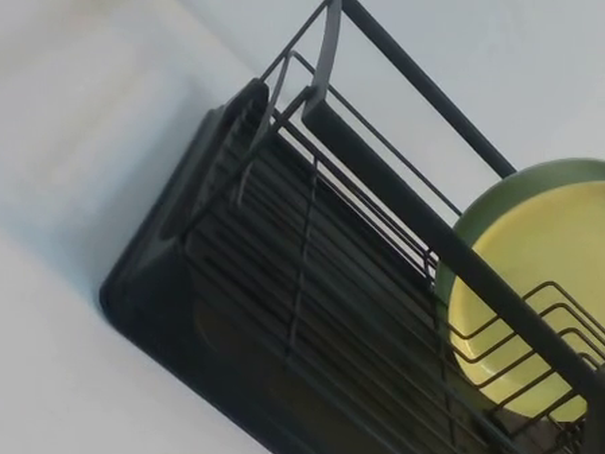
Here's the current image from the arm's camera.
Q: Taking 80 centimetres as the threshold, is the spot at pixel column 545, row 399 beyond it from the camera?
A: No
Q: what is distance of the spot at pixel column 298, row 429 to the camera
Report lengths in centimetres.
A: 35.3
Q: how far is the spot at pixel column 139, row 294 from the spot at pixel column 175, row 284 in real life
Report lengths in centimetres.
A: 1.5
